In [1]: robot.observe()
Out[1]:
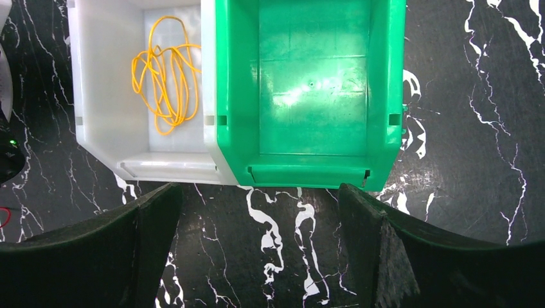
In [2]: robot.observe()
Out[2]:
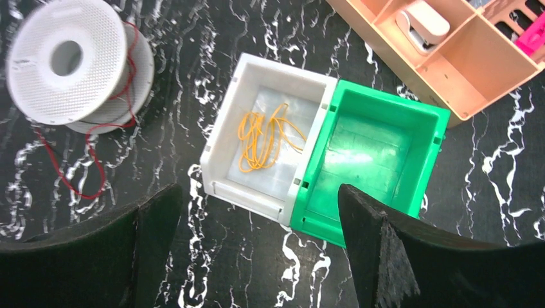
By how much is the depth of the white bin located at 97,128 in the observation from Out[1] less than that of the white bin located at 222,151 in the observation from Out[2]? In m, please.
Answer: 0.13 m.
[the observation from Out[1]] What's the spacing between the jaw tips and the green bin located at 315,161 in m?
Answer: 0.10 m.
